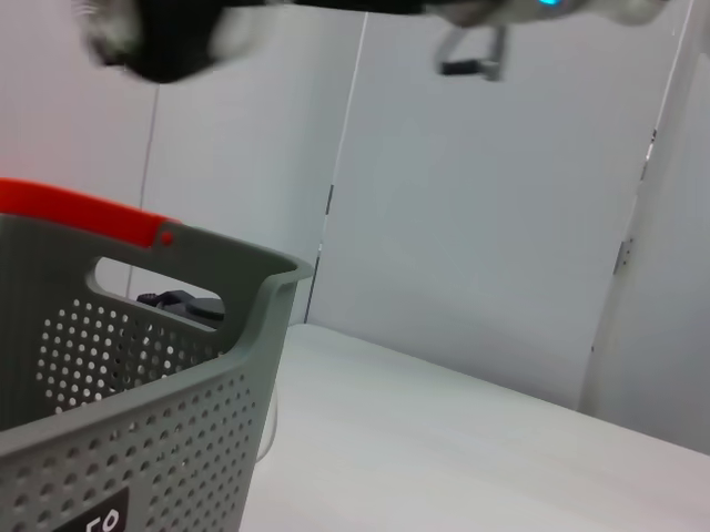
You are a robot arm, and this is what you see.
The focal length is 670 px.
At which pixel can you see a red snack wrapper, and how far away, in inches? This image doesn't seem to have a red snack wrapper in it.
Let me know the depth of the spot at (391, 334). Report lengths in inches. 38.0 inches or so.
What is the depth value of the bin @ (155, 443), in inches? About 11.2 inches from the camera.
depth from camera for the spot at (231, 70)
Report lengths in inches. Approximately 27.1 inches.
